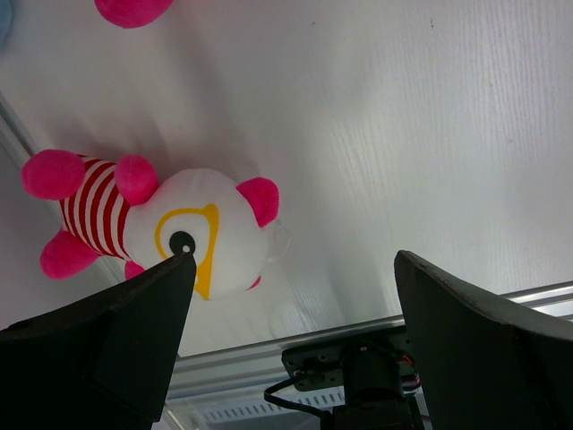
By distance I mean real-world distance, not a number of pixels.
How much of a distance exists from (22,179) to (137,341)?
0.753ft

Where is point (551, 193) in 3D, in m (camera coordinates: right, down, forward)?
(0.230, -0.020, 0.305)

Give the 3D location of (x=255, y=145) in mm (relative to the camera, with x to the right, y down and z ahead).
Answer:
(-31, -60, 302)

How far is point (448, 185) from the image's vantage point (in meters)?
0.31

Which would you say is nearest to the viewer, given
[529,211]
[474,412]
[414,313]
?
[474,412]

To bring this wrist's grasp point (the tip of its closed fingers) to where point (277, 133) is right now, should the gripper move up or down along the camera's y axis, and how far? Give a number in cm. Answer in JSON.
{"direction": "up", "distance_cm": 8.8}

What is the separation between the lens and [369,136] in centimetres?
29.2

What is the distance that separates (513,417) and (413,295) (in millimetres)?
56

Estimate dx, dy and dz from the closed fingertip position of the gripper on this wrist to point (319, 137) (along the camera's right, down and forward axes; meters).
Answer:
(0.023, -0.085, 0.146)

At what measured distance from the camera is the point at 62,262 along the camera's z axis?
29.3 cm

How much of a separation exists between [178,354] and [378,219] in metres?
0.30

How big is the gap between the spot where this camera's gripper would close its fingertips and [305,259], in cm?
20.9

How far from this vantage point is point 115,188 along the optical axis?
271 millimetres

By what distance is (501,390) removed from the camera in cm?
7.1

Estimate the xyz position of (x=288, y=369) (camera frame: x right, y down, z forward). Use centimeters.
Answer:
(-0.3, 18.9, 42.8)

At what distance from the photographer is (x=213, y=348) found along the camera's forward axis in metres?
0.43

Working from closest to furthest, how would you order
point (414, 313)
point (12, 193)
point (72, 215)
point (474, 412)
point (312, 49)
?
point (474, 412) → point (414, 313) → point (312, 49) → point (72, 215) → point (12, 193)

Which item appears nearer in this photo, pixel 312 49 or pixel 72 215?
pixel 312 49

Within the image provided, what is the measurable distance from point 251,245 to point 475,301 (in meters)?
0.20

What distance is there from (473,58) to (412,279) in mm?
215

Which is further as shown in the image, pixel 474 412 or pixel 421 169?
pixel 421 169

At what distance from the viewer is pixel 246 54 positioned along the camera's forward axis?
0.879ft

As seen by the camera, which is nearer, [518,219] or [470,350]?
[470,350]

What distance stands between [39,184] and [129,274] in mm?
99

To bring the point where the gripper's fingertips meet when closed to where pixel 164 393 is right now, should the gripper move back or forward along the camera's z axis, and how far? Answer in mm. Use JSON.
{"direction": "back", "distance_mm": 33}

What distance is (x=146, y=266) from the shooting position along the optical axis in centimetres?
27.7

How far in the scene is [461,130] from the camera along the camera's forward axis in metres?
0.28
